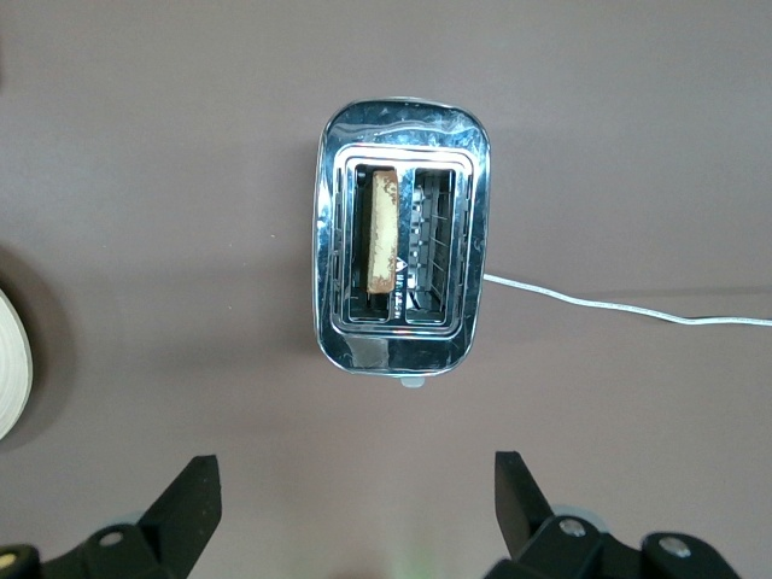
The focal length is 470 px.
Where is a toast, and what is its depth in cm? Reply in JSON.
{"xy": [384, 247], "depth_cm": 38.8}
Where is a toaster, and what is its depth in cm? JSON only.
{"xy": [404, 350], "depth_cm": 43.3}
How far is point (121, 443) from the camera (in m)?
0.629
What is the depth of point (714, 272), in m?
0.618
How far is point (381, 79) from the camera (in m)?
0.554
